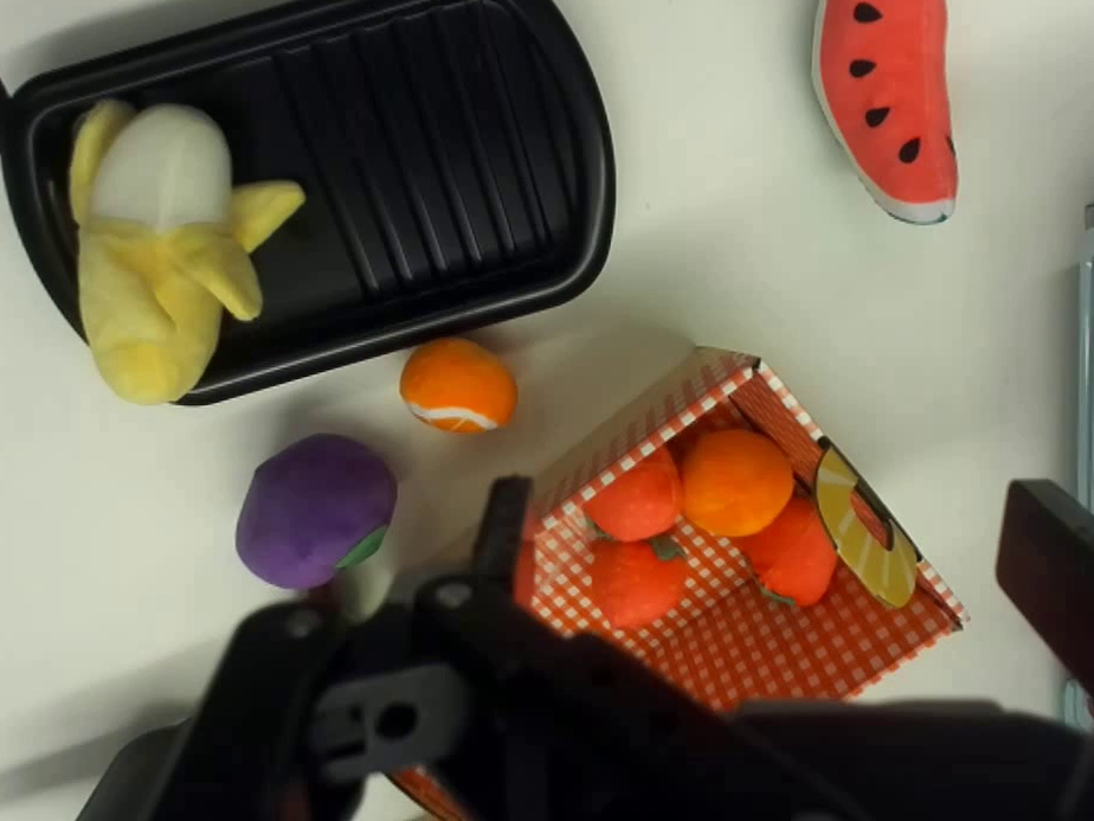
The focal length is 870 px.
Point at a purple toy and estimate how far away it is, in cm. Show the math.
Pixel: (315, 510)
Opposite edges: (240, 556), (387, 464)
Size in pixels = sqrt((387 - 240)**2 + (556 - 464)**2) = 173 px
Actual size ~ 8.2 cm
Depth = focal length * actual size / size in pixels = 870 * 8.2 / 173 = 41.2 cm
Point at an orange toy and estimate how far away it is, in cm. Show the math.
Pixel: (737, 482)
Opposite edges: (681, 483), (795, 483)
Size in pixels = 795 - 681 = 114 px
Actual size ~ 5.7 cm
Depth = focal length * actual size / size in pixels = 870 * 5.7 / 114 = 43.5 cm
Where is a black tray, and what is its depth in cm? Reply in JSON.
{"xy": [463, 146], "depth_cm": 39.9}
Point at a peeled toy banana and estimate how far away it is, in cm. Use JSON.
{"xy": [155, 252], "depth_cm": 35.8}
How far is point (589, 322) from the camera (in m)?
0.444
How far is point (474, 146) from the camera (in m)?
0.399
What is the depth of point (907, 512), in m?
0.512
